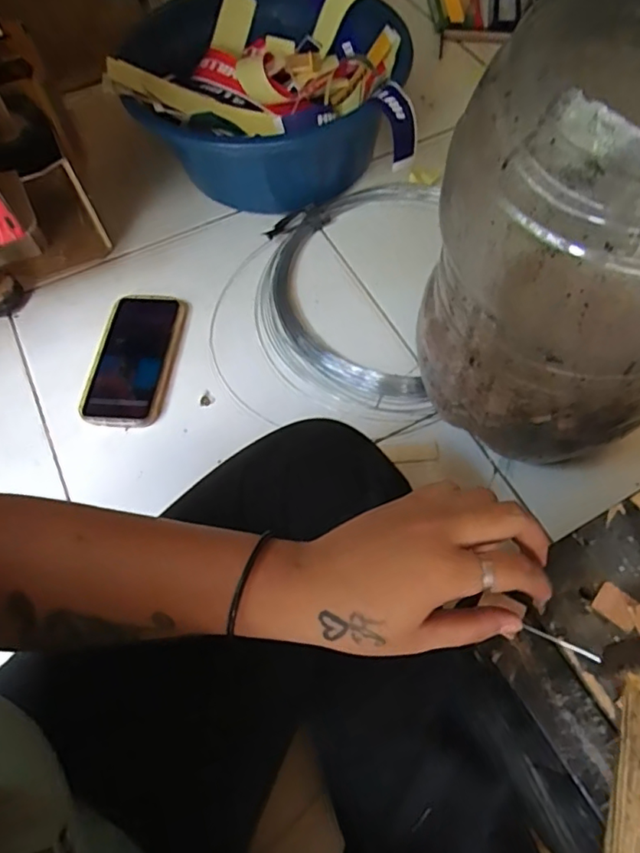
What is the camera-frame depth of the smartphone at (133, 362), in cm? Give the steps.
Edge pixels: (150, 296), (116, 427)
Physical size across the view ≈ 15.6 cm
Size in pixels = sqrt((150 - 116)^2 + (427 - 296)^2) = 135 px
Focal length ≈ 550 px
Distance from the camera = focal length * physical size / size in pixels = 550 * 15.6 / 135 = 63.6 cm
